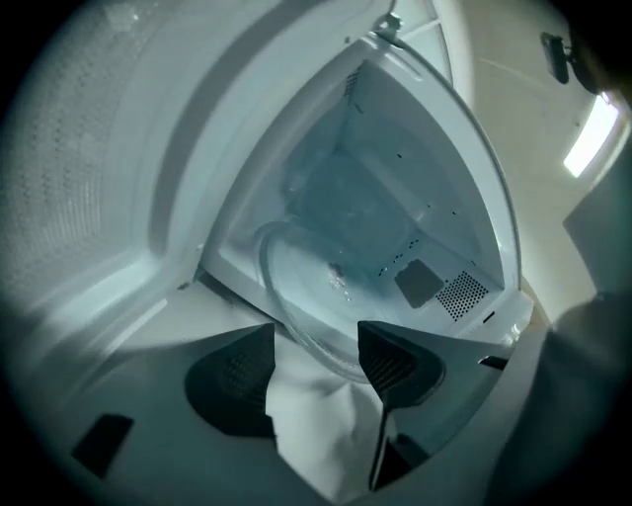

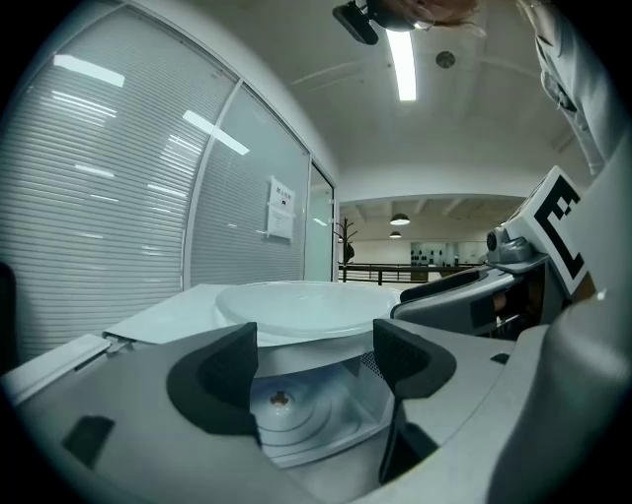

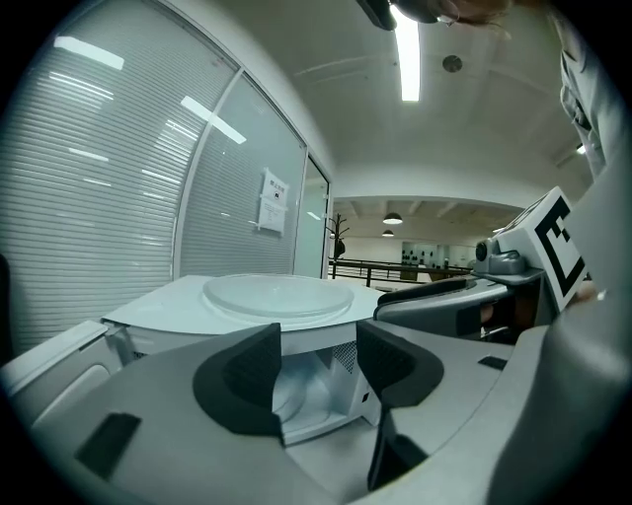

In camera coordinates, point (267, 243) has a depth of one hundred thirteen centimetres.
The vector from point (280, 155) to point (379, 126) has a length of two hundred thirteen centimetres.
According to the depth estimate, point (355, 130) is two hundred twenty-six centimetres from the camera.
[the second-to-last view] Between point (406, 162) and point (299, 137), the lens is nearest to point (299, 137).
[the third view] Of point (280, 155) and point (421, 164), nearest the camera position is point (280, 155).
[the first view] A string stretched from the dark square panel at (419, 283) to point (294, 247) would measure twenty-four centimetres.
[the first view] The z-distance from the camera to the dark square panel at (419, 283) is twenty-five centimetres.
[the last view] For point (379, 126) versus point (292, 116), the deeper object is point (379, 126).
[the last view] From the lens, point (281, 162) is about one hundred twenty centimetres away.
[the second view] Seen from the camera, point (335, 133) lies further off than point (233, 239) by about one hundred forty-eight centimetres.
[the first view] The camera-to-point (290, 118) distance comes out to seven centimetres.
